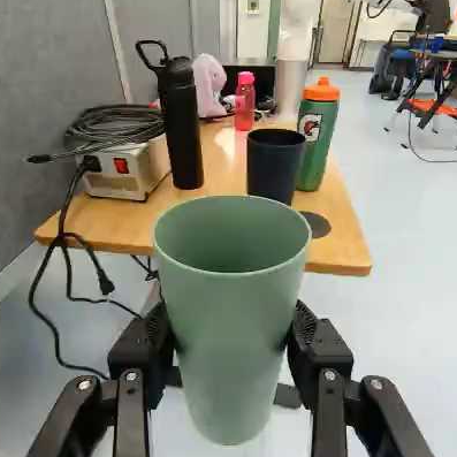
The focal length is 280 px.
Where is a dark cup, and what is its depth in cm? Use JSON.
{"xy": [274, 149], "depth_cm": 38.3}
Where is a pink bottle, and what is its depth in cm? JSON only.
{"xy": [246, 93], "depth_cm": 92.1}
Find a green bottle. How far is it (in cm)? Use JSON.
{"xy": [318, 108], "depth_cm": 52.4}
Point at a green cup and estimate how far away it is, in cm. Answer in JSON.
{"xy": [230, 252], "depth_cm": 17.9}
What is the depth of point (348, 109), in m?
4.124
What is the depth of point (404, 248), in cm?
159.9
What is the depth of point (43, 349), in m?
0.578
